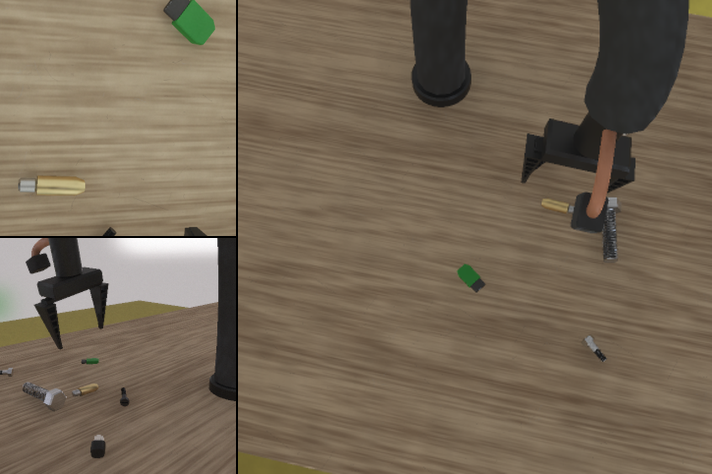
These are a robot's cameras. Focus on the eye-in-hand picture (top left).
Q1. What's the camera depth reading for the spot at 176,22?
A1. Its depth is about 22 centimetres.

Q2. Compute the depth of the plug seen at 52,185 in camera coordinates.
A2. Somewhere near 20 centimetres.

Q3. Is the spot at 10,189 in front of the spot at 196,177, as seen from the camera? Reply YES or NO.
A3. YES

